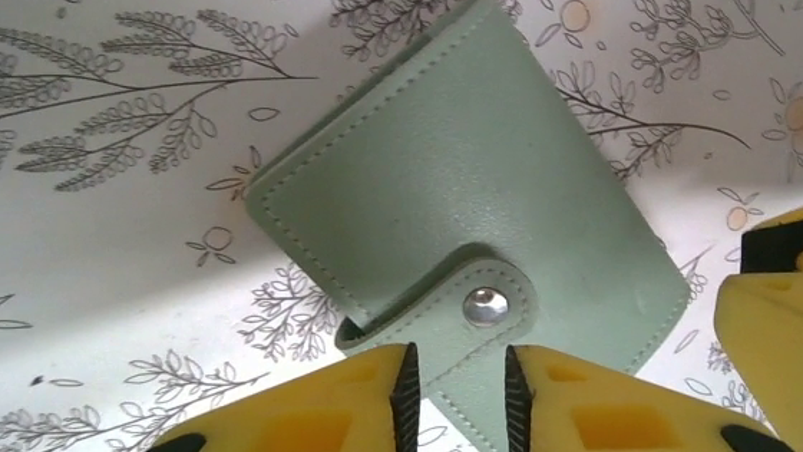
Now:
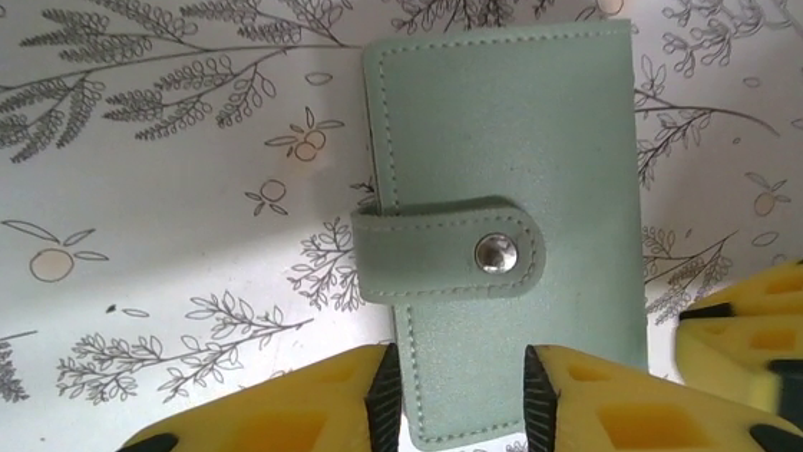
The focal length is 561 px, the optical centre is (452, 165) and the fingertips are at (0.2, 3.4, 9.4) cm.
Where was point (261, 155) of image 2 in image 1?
[202, 201]
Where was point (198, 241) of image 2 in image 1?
[134, 298]
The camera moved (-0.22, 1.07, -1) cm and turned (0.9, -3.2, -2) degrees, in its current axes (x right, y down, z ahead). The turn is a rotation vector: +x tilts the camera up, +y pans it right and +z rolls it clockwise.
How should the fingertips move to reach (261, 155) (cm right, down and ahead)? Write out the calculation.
Same point in image 1: (202, 201)
Lens distortion: small
With the camera's turn undone = (202, 201) rotated by (-0.9, 3.2, 2) degrees = (237, 201)
Shift in y = 201 - 155 = 46 px
Pixels from centre = 201 - 165 = 36 px
Depth = (focal length × move down - pixels from centre × move ahead) / shift = (561 × 1.07 - 36 × (-1)) / 46 = (600.27 - (-36)) / 46 = 636.27 / 46 = 13.8 cm
Right of the camera = (x - centre x) × depth / focal length = (261 - 452) × 13.8 / 561 = -4.7 cm
Down from the camera = (y - centre y) × depth / focal length = (155 - 165) × 13.8 / 561 = -0.2 cm
From the fingertips = (right, down, depth) - fingertips = (-4.7, -0.2, 13.8) - (0.2, 3.4, 9.4) = (-4.9, -3.6, 4.4) cm
Would the fingertips close on that exact spot? no
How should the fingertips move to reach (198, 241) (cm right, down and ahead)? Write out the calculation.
Same point in image 1: (134, 298)
Lens distortion: small
With the camera's turn undone = (134, 298) rotated by (-0.9, 3.2, 2) degrees = (169, 293)
Shift in y = 293 - 241 = 52 px
Pixels from centre = 293 - 165 = 128 px
Depth = (focal length × move down - pixels from centre × move ahead) / shift = (561 × 1.07 - 128 × (-1)) / 52 = (600.27 - (-128)) / 52 = 728.27 / 52 = 14.0 cm
Right of the camera = (x - centre x) × depth / focal length = (198 - 452) × 14.0 / 561 = -6.3 cm
Down from the camera = (y - centre y) × depth / focal length = (241 - 165) × 14.0 / 561 = 1.9 cm
From the fingertips = (right, down, depth) - fingertips = (-6.3, 1.9, 14.0) - (0.2, 3.4, 9.4) = (-6.5, -1.5, 4.6) cm
Would the fingertips close on that exact spot? no
